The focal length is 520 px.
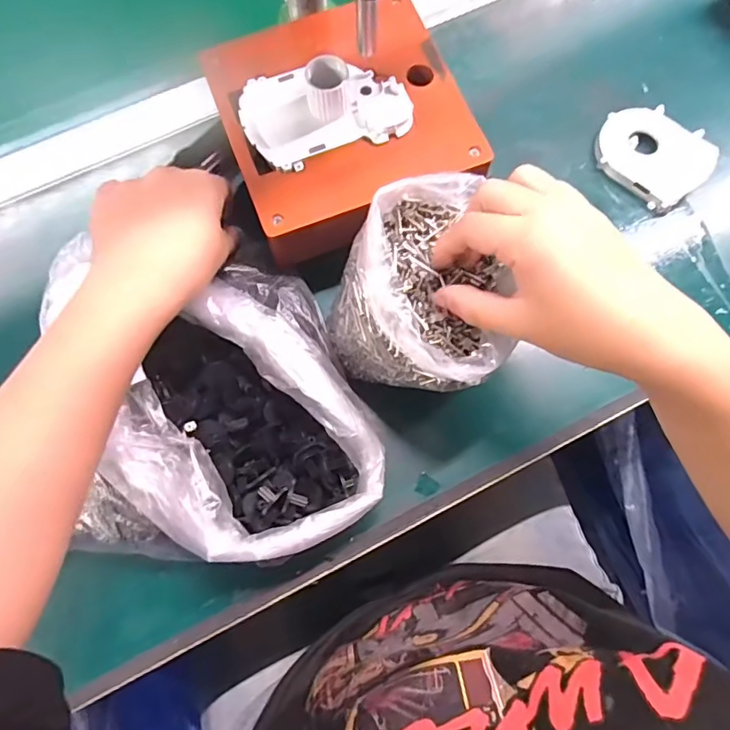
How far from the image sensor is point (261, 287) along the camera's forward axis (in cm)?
33.1

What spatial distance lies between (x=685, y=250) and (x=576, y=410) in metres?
0.148

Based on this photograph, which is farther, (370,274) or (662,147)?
(662,147)

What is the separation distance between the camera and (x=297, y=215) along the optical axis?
0.318m

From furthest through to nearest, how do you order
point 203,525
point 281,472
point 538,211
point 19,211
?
point 19,211 → point 281,472 → point 203,525 → point 538,211

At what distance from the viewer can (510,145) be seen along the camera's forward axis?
41.6cm

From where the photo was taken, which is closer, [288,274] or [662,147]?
[288,274]

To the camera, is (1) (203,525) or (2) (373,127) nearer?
(1) (203,525)

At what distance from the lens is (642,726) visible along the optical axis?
185mm

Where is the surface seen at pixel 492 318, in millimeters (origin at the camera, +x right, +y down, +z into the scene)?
(63, -23, 258)

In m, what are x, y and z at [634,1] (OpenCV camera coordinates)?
(0.231, -0.311, 0.447)

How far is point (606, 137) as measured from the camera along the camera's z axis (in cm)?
39.9

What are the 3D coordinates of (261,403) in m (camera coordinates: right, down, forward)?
(-0.066, 0.025, 0.334)

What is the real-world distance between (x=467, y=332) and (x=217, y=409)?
0.543 ft

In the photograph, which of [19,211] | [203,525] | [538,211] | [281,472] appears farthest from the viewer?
[19,211]

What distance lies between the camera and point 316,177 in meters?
0.324

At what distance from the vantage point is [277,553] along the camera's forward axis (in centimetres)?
28.4

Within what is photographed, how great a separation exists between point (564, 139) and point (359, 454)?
30.4 centimetres

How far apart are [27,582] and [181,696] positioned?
0.409 metres

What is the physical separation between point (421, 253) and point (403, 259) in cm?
1.1

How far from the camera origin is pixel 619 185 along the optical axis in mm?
396

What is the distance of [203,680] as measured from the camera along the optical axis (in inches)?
21.87

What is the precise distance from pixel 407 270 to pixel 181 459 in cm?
16.5
